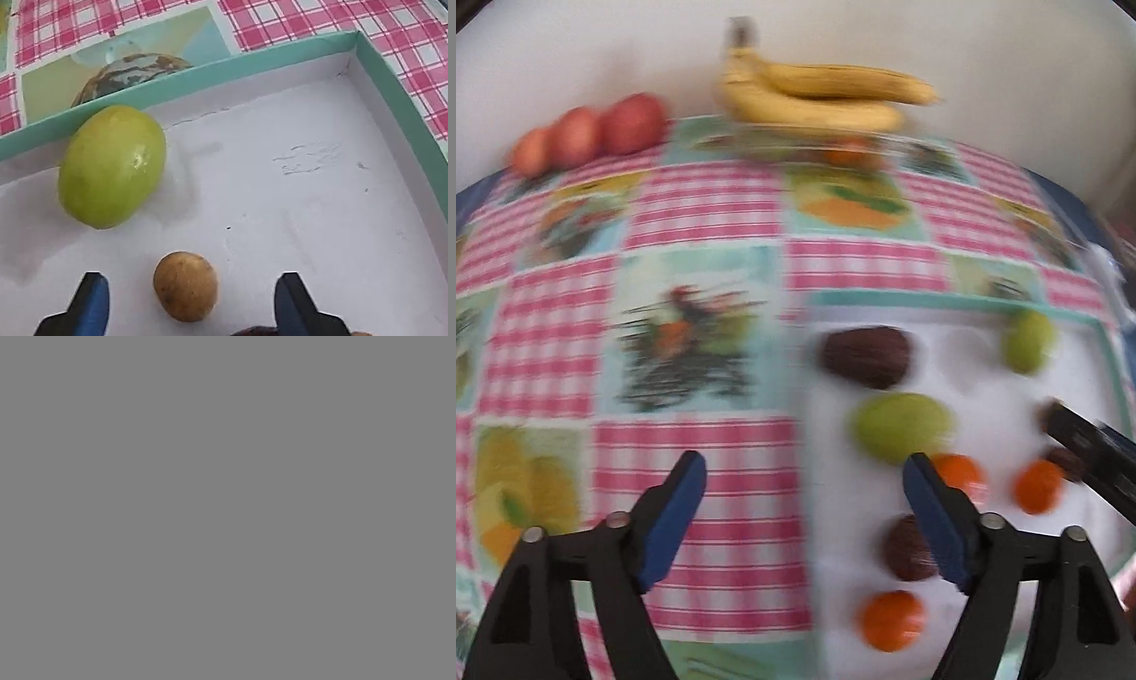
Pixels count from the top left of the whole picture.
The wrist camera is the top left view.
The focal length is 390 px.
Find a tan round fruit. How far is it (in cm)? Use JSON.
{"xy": [185, 286], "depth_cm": 13.5}
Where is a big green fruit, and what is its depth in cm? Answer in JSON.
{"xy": [112, 165], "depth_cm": 14.1}
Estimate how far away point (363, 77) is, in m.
0.166
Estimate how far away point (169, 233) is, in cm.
16.3
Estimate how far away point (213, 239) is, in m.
0.160
